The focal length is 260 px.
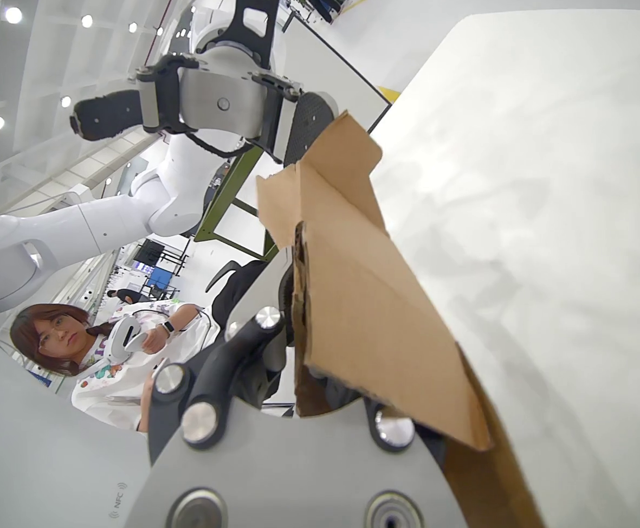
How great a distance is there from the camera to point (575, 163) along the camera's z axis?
214 mm

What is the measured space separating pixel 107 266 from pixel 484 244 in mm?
6658

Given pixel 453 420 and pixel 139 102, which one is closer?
pixel 453 420

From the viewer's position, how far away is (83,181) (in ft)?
15.312

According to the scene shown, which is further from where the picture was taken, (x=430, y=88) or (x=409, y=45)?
(x=409, y=45)

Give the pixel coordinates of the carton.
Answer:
(348,295)

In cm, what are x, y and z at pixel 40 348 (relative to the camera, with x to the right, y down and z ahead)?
(-84.8, 26.4, 71.4)

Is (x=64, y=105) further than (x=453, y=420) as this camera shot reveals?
Yes

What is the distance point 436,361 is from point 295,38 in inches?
64.56

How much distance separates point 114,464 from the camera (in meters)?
0.322

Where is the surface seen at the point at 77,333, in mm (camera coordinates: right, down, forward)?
(-801, 232, 802)

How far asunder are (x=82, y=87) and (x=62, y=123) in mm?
796

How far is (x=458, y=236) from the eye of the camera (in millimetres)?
290

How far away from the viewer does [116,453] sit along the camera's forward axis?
33.5 centimetres

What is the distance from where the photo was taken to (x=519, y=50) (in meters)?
0.281

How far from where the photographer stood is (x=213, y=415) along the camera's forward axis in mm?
61

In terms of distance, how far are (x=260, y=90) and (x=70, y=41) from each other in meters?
6.220

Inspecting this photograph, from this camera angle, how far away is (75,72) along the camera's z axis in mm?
3851
